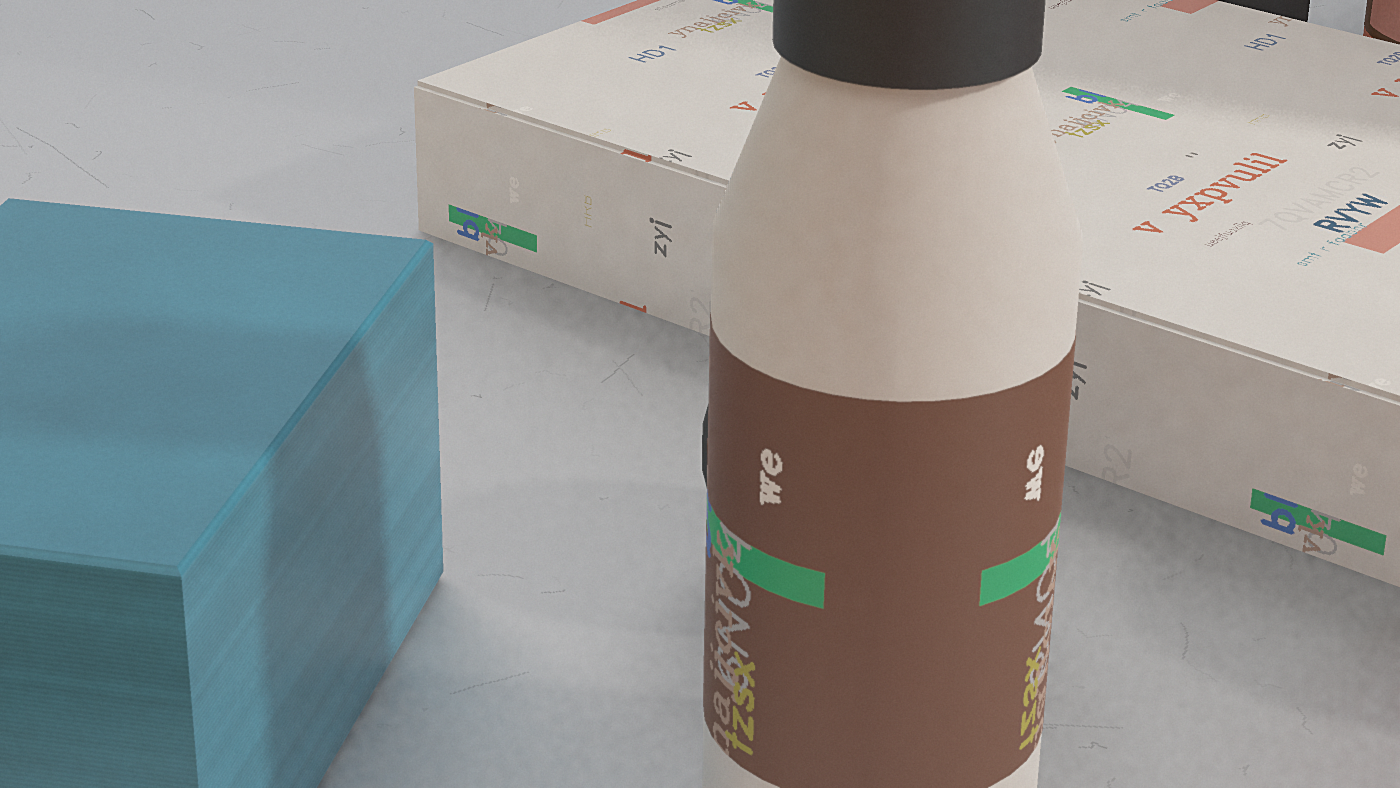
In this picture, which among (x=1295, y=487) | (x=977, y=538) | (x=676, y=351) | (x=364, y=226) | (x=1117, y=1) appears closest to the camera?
(x=977, y=538)

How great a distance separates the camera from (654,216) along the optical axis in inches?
18.68

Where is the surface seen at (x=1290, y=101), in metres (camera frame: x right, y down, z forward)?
(0.108, -0.054, 0.500)

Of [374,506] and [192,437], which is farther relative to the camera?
[374,506]

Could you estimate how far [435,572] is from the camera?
39.6cm

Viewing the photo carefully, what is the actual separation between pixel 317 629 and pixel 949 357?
0.094 meters

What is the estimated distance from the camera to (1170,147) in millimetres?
478

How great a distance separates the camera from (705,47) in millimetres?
522

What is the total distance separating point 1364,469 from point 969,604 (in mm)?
108

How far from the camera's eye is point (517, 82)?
1.650 ft

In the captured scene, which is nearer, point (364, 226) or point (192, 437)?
point (192, 437)

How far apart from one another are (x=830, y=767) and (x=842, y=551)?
29 mm

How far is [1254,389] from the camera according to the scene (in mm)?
407

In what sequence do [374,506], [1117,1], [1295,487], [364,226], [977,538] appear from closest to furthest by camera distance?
[977,538] → [374,506] → [1295,487] → [364,226] → [1117,1]

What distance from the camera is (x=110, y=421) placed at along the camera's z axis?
12.84 inches

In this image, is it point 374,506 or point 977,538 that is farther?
point 374,506

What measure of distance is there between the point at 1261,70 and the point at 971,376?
0.235 m

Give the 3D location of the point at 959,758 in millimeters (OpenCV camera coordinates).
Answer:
(31, 43, 324)

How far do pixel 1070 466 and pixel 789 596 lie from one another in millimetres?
129

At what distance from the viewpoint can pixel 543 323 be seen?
480 millimetres

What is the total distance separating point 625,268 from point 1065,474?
0.309ft

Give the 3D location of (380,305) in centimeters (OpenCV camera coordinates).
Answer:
(-4.2, -1.2, 35.7)

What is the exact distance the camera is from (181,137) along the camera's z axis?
21.91 inches
